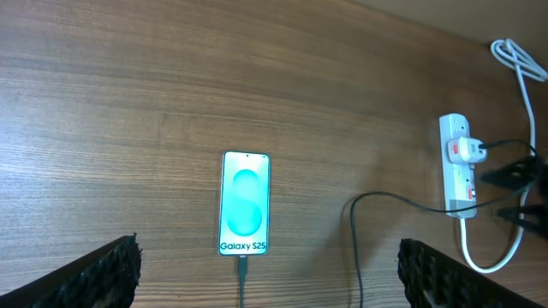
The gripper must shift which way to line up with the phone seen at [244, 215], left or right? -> I'm going with left.
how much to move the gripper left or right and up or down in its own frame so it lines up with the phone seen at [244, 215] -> Go 1.7 inches left and 7.1 inches down.
